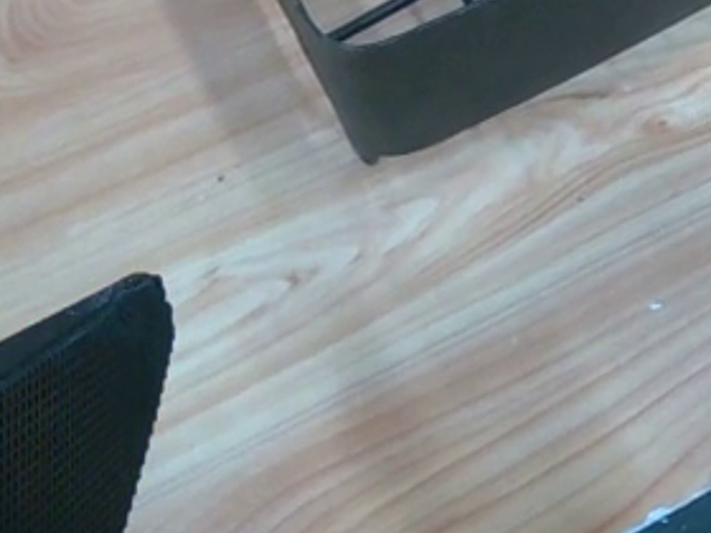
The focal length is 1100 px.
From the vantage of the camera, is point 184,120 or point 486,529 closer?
point 486,529

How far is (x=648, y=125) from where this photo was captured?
242 mm

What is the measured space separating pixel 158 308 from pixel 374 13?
0.107 metres

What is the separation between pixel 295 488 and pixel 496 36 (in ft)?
0.333

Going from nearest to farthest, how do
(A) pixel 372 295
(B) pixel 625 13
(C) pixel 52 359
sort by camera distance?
(C) pixel 52 359 < (B) pixel 625 13 < (A) pixel 372 295

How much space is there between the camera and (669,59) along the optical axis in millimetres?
244

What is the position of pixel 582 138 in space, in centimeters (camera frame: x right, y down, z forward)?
(5.2, -2.9, 24.3)

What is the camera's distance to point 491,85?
22.3 cm

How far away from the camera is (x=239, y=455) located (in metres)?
0.237

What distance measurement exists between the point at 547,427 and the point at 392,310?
0.135 feet

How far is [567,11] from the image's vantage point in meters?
0.206

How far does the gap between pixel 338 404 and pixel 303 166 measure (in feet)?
0.177

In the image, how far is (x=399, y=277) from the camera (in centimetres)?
24.1

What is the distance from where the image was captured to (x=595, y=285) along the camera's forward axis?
235 millimetres

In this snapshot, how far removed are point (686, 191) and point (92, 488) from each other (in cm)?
15.5

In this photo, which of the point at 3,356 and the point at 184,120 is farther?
the point at 184,120

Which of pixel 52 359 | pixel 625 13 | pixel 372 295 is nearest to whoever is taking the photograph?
pixel 52 359

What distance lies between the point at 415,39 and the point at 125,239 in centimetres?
9.4

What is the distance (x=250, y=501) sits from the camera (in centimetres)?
23.5

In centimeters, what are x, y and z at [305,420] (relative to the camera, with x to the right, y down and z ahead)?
(-1.0, 3.2, 23.7)

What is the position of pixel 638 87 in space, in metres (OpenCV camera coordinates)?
(0.065, -0.041, 0.244)

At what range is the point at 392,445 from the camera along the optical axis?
0.767 ft

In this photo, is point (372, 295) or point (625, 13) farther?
point (372, 295)
